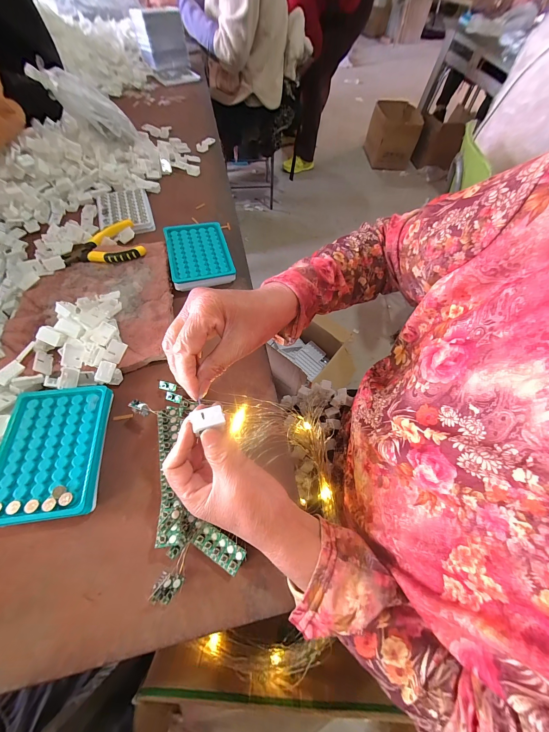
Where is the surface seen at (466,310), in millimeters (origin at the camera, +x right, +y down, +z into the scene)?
(164, -48, 225)

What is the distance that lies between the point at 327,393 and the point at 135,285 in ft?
1.176

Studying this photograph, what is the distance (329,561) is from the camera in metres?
0.220

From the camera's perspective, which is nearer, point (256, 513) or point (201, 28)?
point (256, 513)

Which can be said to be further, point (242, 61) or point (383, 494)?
point (242, 61)

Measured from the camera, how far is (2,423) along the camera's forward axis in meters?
0.285

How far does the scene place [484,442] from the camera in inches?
6.91

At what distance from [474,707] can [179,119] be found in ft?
3.955

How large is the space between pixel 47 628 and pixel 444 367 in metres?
0.401

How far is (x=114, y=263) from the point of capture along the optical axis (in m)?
0.425

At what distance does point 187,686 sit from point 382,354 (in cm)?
125.7

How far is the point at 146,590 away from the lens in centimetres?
24.0

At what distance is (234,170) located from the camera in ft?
6.210

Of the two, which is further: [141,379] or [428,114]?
[428,114]

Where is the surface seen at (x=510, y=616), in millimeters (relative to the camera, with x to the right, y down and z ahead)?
(134, 142, 149)

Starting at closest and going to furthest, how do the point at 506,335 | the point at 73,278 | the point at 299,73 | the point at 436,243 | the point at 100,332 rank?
the point at 506,335 → the point at 436,243 → the point at 100,332 → the point at 73,278 → the point at 299,73

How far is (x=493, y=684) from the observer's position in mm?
148

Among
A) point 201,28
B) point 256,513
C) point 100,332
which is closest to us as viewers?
point 256,513

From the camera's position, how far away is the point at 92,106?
0.477 metres

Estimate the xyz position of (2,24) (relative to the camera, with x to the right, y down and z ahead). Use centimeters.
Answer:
(-47.4, -59.6, 45.9)

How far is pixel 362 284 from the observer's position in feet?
1.031

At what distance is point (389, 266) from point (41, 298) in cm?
47.6

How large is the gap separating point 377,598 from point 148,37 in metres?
1.418
